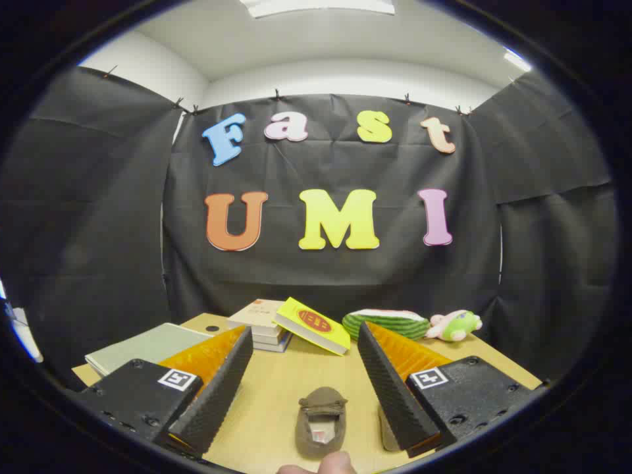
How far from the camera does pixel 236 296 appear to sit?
0.951 m

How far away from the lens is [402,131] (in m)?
0.962

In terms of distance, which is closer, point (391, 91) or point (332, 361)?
point (332, 361)

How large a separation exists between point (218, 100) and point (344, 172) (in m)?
1.172

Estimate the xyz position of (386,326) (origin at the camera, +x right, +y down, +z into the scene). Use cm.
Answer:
(22.5, 31.9, 59.6)

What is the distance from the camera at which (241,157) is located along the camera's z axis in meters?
1.025

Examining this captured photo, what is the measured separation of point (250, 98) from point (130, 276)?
1.419 metres

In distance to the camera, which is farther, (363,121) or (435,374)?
(363,121)

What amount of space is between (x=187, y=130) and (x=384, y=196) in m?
1.275

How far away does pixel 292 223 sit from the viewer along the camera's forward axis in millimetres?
965

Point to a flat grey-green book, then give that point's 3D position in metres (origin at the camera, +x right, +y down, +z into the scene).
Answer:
[146,347], at (-0.386, 0.288, 0.312)

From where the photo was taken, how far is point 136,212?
799 millimetres

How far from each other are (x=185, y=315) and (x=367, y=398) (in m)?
1.040

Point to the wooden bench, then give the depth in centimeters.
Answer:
(271, 401), 32.6 centimeters

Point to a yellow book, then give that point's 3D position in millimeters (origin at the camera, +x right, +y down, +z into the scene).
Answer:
[312,325], at (-9, 313, 617)

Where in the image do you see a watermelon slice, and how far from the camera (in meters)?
(388,323), 0.596 meters

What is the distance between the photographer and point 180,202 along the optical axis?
3.230ft

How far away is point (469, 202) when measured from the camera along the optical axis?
0.897 metres

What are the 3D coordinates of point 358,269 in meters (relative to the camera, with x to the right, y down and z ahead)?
(0.187, 0.162, 0.922)

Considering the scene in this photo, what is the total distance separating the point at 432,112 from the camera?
0.950 m
